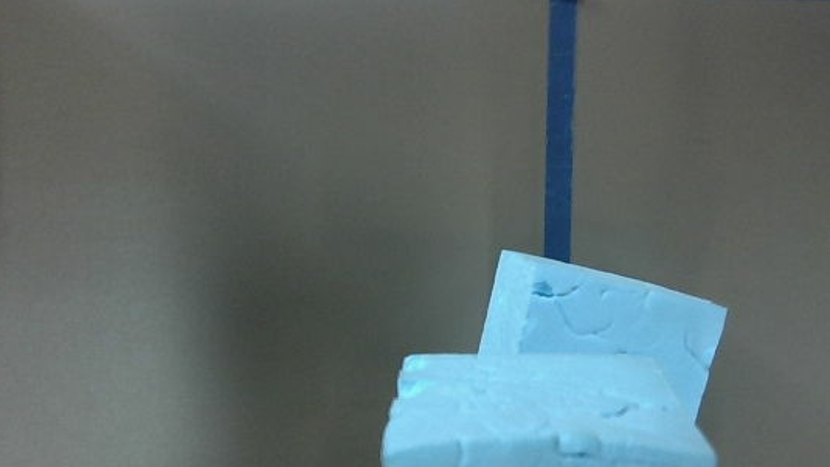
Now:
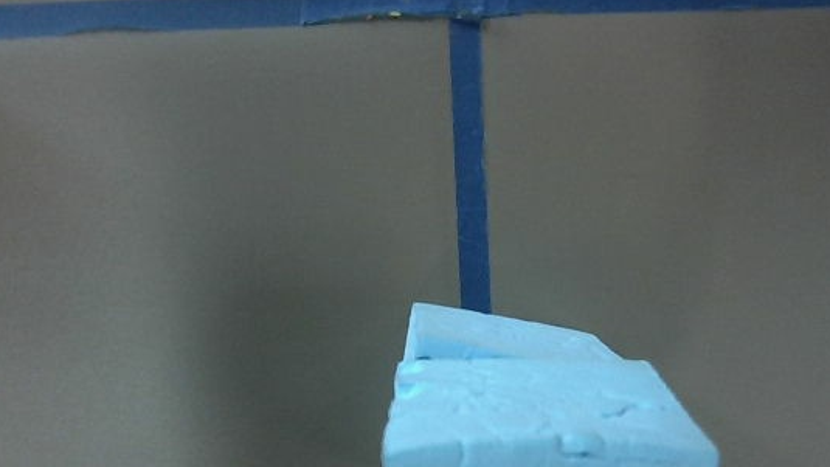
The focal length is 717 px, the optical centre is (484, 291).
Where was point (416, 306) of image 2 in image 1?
[504, 253]
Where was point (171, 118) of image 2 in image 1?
[295, 68]
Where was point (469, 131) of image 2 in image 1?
[561, 94]
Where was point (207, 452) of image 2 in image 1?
[307, 377]
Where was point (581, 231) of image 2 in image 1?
[655, 191]
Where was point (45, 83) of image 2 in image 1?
[182, 29]
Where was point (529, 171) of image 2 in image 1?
[613, 134]
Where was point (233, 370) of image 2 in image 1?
[336, 302]
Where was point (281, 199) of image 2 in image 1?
[389, 147]
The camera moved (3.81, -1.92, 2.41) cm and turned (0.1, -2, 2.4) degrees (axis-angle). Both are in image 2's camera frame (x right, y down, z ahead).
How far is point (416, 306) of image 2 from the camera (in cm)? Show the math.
Same point in image 1: (504, 253)
Lens distortion: small
With the camera's turn undone = (504, 253) rotated by (-0.1, 2, -2.4) degrees = (527, 253)
Parallax in x = 527 - 416 = 111 px
Pixels from centre = 527 - 484 = 43 px
Depth = (focal length * move right - pixels from centre * move ahead) / parallax = (717 * 3.81 - 43 * 2.41) / 111 = (2731.77 - 103.63) / 111 = 2628.14 / 111 = 23.7 cm
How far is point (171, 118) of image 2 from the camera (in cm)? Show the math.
Same point in image 1: (295, 68)
Lens distortion: small
With the camera's turn undone = (295, 68) rotated by (-0.1, 2, -2.4) degrees = (313, 79)
Parallax in x = 313 - 171 = 142 px
Pixels from centre = 313 - 484 = -171 px
Depth = (focal length * move right - pixels from centre * move ahead) / parallax = (717 * 3.81 - (-171) * 2.41) / 142 = (2731.77 - (-412.11)) / 142 = 3143.88 / 142 = 22.1 cm
